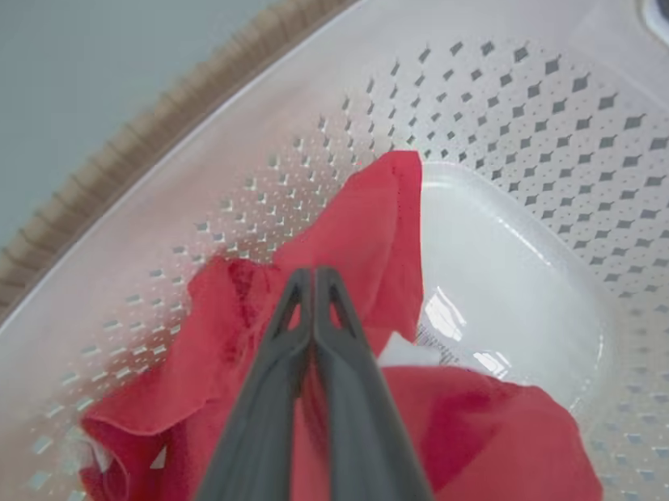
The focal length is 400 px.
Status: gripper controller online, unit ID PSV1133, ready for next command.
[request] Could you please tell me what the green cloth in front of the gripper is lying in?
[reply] The cloth is actually red rather than green, and it is lying in a white perforated basket.
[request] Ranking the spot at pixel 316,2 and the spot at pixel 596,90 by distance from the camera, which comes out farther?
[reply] The spot at pixel 596,90.
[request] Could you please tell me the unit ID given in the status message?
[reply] PSV1133
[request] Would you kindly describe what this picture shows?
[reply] A dark gripper is positioned over red fabric lying inside a white plastic basket with perforated sides.
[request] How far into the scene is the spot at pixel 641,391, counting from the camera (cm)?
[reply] About 19.1 centimetres.
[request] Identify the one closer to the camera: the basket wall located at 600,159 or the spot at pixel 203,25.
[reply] The basket wall located at 600,159.
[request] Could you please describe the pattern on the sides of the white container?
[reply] The sides are covered with rows of small, mostly diamond-shaped holes.
